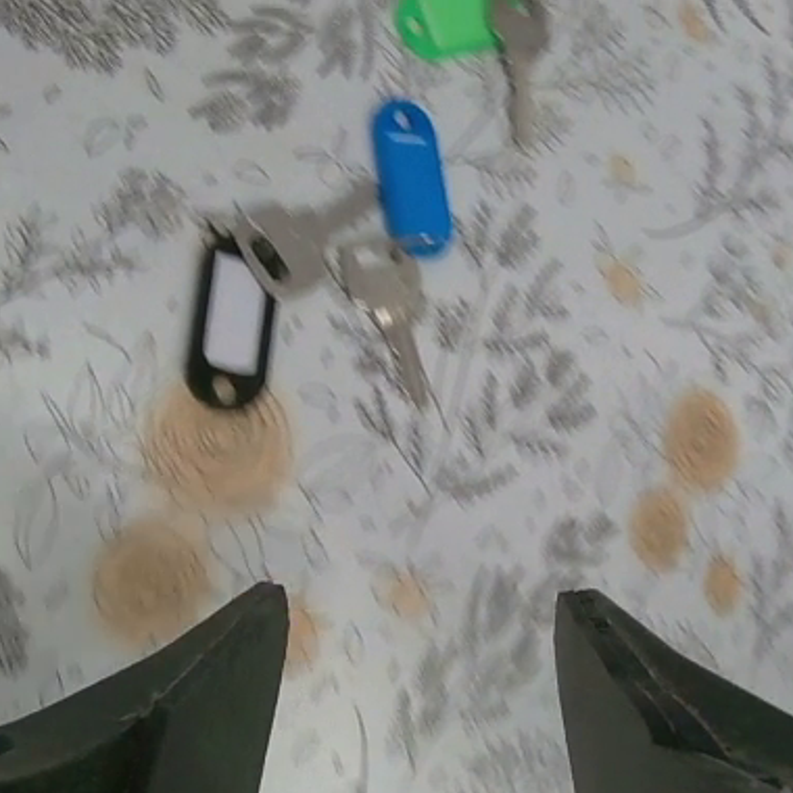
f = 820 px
Query: Please tell me how long the blue-tagged key seen at [412, 178] is.
Result: About 4.7 cm
Query: How far away does the green-tagged key seen at [443, 23] sit from the point where this was shot?
Result: About 25.4 cm
Query: What is the depth value of the blue-tagged key seen at [412, 178]?
Result: About 24.1 cm
